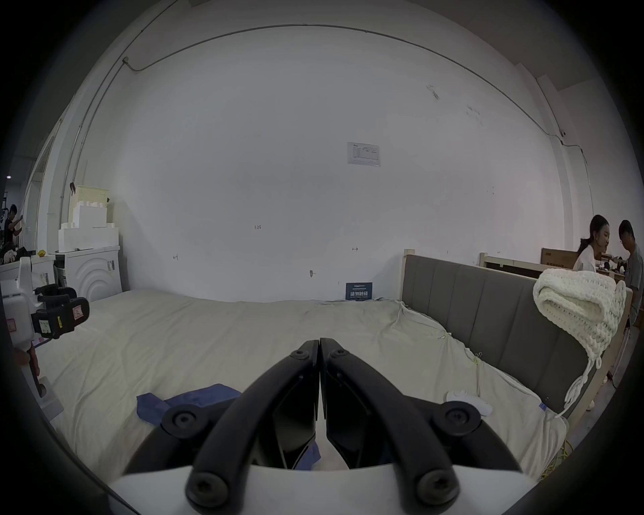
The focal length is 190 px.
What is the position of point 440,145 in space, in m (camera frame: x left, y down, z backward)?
(-0.943, -0.904, -1.159)

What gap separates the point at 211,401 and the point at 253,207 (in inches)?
41.45

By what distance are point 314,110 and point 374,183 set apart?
68.0 cm

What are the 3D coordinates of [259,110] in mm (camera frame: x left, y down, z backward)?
(451, -1050, -1043)

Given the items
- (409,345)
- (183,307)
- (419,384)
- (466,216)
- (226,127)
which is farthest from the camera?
(466,216)

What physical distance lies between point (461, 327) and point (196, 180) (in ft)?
5.544

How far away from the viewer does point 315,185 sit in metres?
1.138

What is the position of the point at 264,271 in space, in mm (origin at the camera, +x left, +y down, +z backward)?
(367, 82, -1162)

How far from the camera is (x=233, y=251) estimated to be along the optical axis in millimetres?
1135

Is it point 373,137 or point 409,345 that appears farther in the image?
point 373,137

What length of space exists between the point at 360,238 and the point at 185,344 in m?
1.088

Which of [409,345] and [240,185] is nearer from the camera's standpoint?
[409,345]

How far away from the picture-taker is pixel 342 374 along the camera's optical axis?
71 mm

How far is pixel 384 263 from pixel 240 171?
113.3 centimetres

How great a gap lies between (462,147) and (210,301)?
226.8 cm

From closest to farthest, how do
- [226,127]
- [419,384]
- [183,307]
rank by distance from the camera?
1. [419,384]
2. [183,307]
3. [226,127]

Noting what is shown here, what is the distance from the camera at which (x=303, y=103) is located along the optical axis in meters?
1.061

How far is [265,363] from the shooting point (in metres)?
0.521

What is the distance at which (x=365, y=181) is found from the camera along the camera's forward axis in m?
1.158

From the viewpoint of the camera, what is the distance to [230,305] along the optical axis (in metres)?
1.007

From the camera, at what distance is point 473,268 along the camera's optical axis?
1.837 ft

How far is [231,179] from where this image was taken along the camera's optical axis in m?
1.088

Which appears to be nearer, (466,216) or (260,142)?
(260,142)
